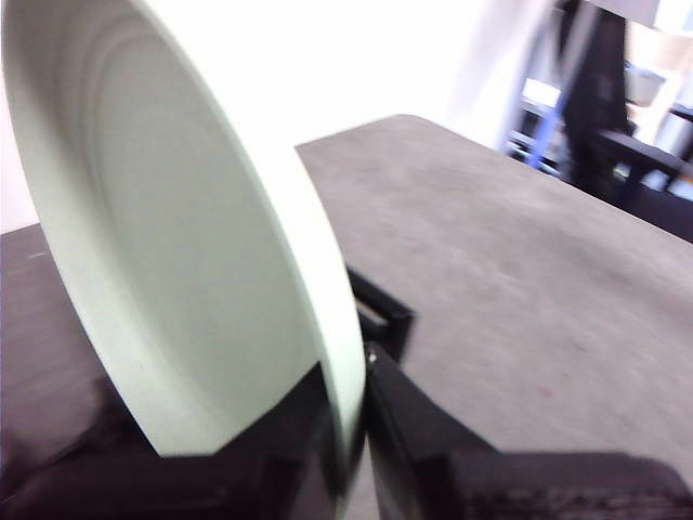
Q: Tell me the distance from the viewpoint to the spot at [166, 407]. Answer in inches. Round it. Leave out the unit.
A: 8
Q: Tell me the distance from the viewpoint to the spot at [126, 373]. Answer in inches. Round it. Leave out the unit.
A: 8
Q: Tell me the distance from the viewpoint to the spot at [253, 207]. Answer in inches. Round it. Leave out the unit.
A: 5
